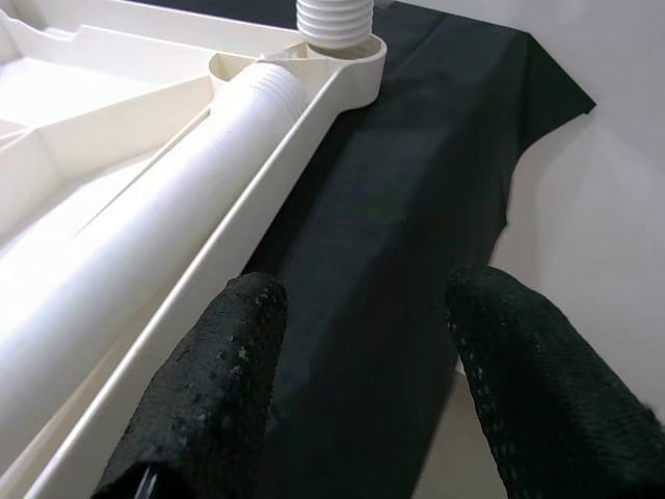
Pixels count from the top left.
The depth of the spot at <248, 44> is twenty-seven centimetres.
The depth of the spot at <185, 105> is twenty-four centimetres.
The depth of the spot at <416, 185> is twenty-three centimetres.
